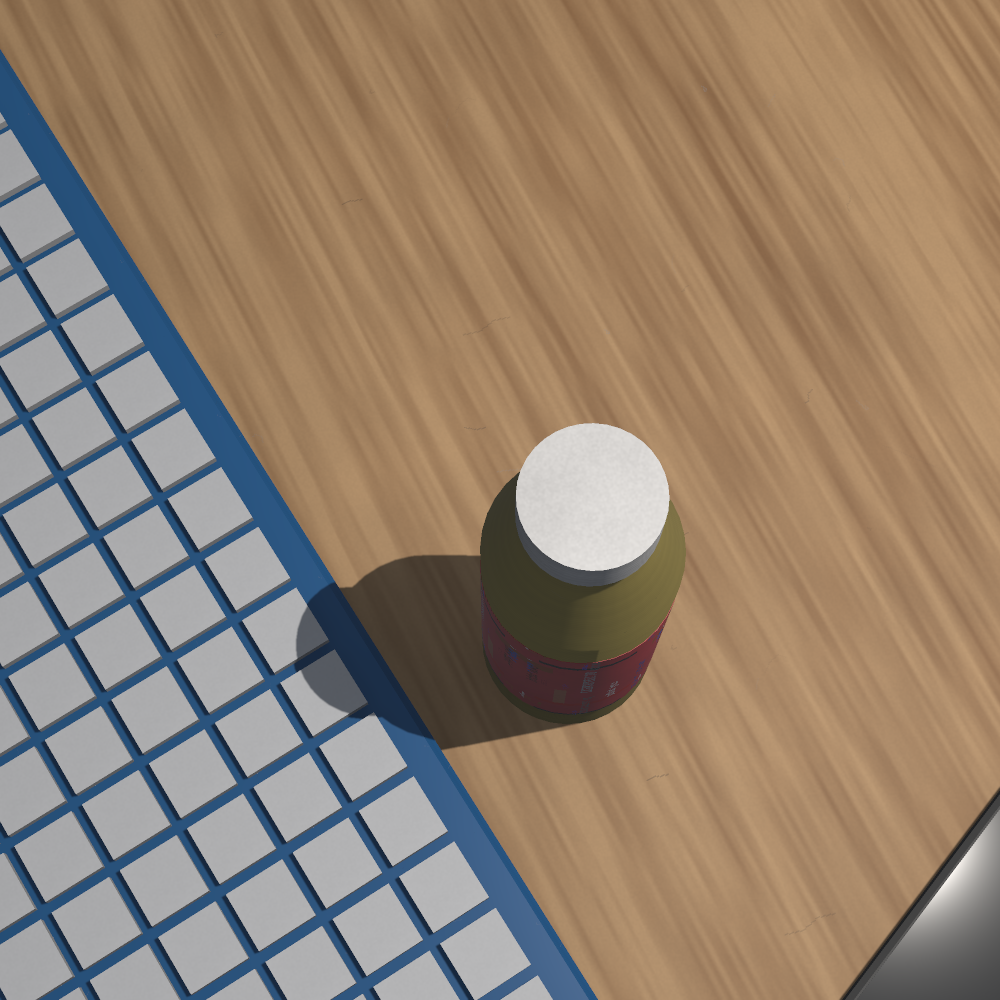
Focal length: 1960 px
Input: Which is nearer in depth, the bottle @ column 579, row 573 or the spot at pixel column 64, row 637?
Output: the bottle @ column 579, row 573
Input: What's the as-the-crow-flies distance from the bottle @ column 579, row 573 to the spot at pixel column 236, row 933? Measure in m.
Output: approximately 0.156m
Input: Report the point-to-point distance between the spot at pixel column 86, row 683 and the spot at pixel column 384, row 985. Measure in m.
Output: approximately 0.106m
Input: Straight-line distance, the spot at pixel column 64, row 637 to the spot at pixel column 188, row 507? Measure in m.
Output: approximately 0.046m
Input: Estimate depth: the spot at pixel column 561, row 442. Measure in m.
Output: approximately 0.386m
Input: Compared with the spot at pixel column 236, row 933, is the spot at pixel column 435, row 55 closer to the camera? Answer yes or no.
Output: no
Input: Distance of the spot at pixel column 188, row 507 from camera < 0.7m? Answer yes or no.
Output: yes
